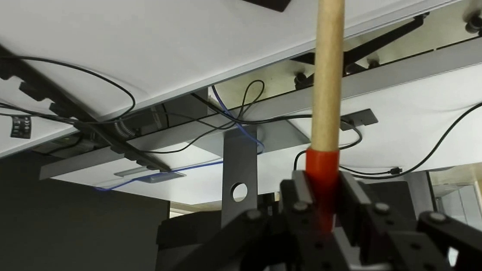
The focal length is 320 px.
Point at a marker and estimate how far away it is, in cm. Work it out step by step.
Position in the image: (326, 87)
Endpoints: (312, 115), (339, 116)
Size in the image = sqrt((339 - 312)**2 + (116 - 115)**2) = 27 px
Actual size ~ 1.3 cm
Distance from the camera = focal length * actual size / size in the image = 320 * 1.3 / 27 = 15.4 cm
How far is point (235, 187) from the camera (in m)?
0.648
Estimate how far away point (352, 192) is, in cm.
14.5
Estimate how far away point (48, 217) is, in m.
1.031
